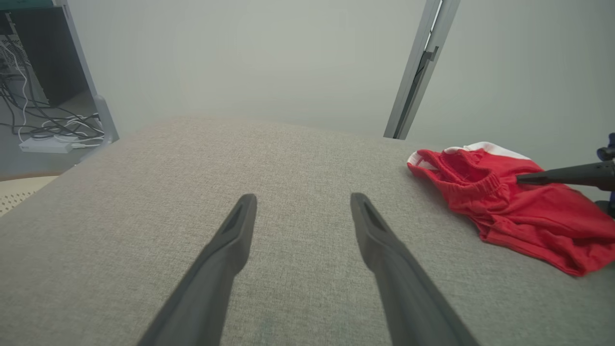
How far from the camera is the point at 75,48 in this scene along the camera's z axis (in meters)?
0.67

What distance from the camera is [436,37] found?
1.839 ft

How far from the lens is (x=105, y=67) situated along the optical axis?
0.70 m

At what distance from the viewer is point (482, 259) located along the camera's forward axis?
0.21 meters

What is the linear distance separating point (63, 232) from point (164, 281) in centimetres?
11.6

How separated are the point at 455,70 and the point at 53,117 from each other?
1686 millimetres

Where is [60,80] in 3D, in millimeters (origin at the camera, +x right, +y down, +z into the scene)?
(-1334, -568, 1198)

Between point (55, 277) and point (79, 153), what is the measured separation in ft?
3.54

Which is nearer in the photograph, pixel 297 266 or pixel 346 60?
pixel 297 266

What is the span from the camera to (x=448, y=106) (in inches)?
25.48

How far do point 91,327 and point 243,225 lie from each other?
15.3 cm

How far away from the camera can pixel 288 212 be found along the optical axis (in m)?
0.23

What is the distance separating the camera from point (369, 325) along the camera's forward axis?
0.16 meters

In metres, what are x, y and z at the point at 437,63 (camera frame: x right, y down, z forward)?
(0.336, -0.314, 0.591)

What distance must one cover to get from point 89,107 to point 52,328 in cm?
152.9

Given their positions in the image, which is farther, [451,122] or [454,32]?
[451,122]

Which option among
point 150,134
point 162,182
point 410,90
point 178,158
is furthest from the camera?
point 410,90

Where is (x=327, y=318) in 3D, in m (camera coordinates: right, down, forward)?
(0.014, 0.092, 0.161)

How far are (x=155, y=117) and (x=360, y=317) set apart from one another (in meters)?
0.89

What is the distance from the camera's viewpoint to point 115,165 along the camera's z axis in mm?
283

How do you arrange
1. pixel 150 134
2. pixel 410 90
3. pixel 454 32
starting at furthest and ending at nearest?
pixel 410 90, pixel 454 32, pixel 150 134

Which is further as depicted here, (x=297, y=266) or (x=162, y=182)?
(x=162, y=182)

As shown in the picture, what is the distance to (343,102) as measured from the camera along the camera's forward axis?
0.68 meters
